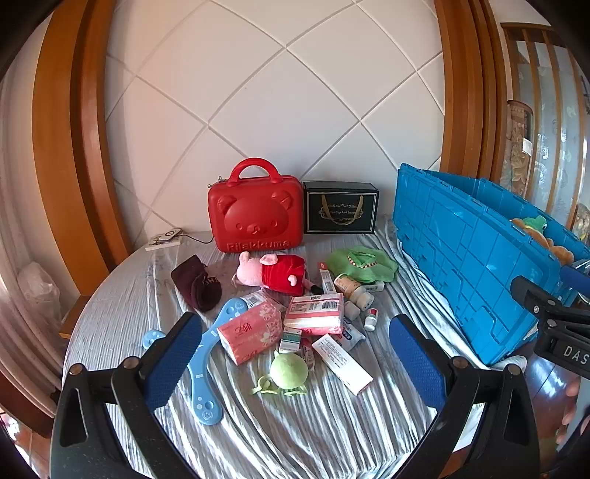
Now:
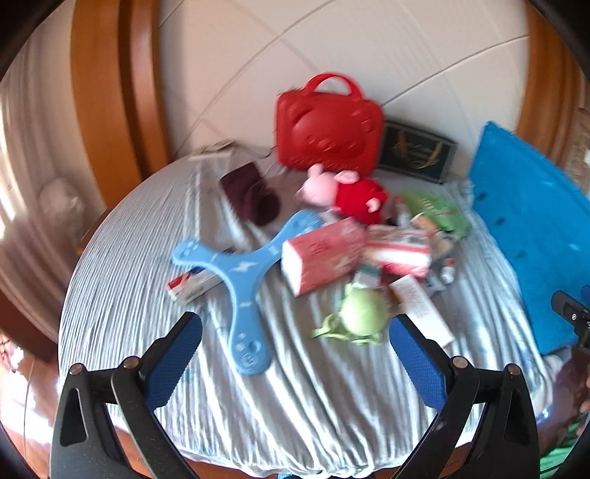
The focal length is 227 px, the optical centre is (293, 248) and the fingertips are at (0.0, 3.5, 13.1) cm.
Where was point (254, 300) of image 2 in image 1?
[205, 372]
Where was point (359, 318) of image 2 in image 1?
[282, 377]
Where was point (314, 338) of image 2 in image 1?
[253, 394]
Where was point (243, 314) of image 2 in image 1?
[198, 383]
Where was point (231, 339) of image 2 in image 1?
[192, 402]
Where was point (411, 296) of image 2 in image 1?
[330, 351]
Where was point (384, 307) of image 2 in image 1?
[306, 364]
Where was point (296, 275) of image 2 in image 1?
[230, 351]
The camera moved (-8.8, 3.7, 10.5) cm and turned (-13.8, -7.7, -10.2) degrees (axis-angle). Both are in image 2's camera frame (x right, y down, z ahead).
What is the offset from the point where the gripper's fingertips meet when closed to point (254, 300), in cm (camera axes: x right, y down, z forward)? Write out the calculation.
In image 1: (205, 372)
Lens distortion: too large to triangulate
Estimated depth ≈ 31.5 cm
Right of the camera ≈ -5.7 cm
Down from the camera ≈ 7.4 cm
Offset = (right, down, depth) - fingertips = (-5.7, 7.4, 31.5) - (0.0, 3.5, 13.1) = (-5.7, 3.9, 18.4) cm
Is that point where the fingertips would close? no
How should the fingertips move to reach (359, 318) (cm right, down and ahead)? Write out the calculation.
In image 1: (282, 377)
Lens distortion: too large to triangulate
Estimated depth ≈ 28.1 cm
Right of the camera ≈ 8.7 cm
Down from the camera ≈ 9.3 cm
Offset = (right, down, depth) - fingertips = (8.7, 9.3, 28.1) - (0.0, 3.5, 13.1) = (8.7, 5.8, 15.0) cm
Is that point where the fingertips would close? no
